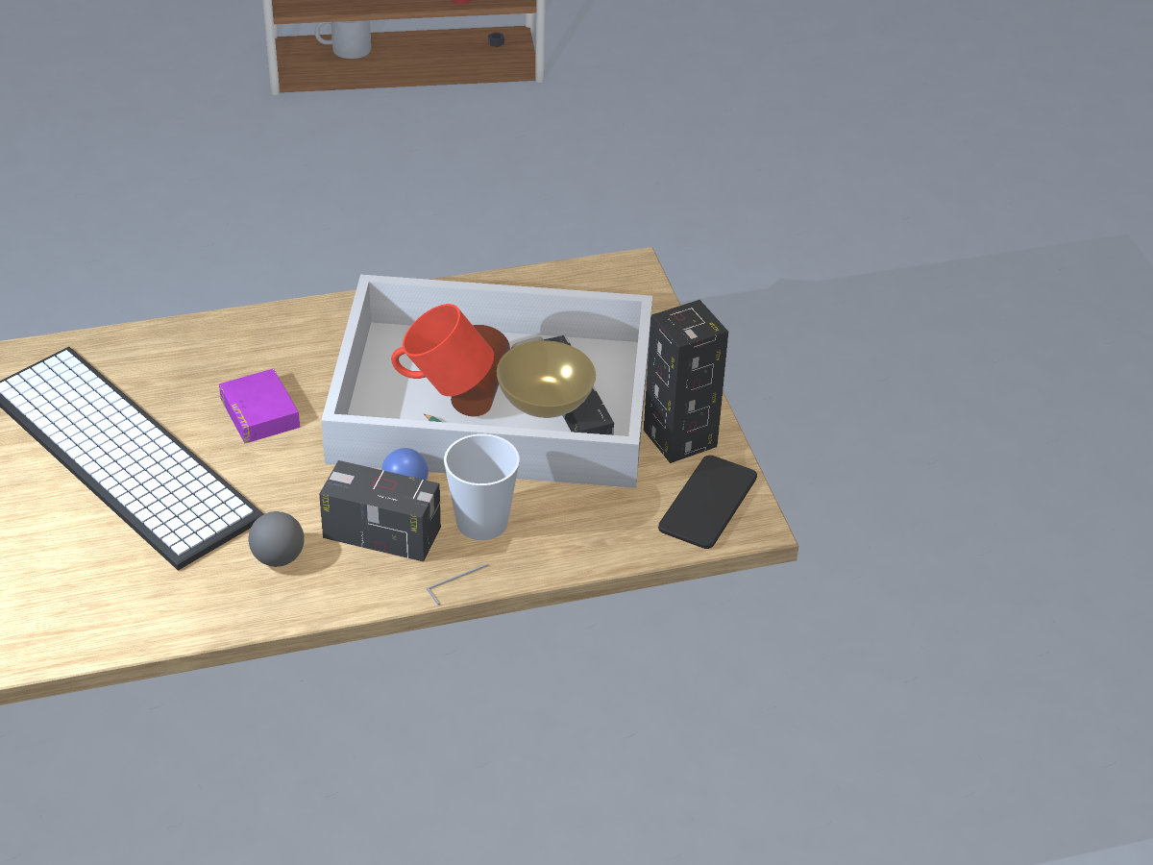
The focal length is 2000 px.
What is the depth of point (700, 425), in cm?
256.0
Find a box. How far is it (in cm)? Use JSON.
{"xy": [380, 510], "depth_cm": 240.0}
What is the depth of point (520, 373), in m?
2.614
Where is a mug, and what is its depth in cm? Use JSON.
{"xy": [445, 351], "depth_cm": 251.9}
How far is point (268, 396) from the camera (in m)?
2.613
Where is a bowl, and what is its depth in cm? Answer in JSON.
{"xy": [546, 378], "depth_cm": 262.5}
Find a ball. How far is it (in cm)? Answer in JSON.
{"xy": [276, 538], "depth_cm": 238.1}
